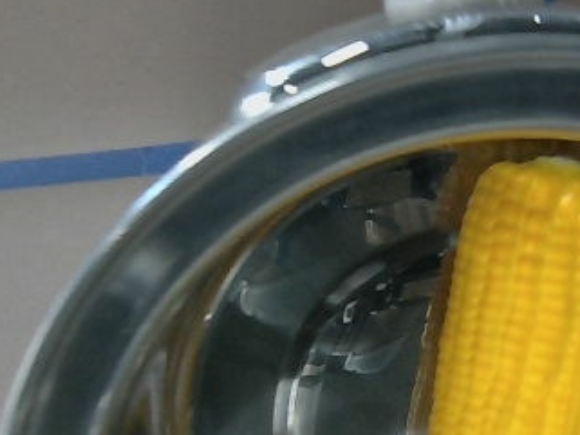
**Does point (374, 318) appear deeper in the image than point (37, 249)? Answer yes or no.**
no

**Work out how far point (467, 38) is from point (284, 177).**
1.8 inches

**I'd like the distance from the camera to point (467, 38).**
6.4 inches

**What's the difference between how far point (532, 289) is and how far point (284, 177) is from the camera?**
1.3 inches

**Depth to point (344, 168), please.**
6.8 inches

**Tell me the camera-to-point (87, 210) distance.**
12.1 inches

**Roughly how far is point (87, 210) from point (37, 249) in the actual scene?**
0.9 inches

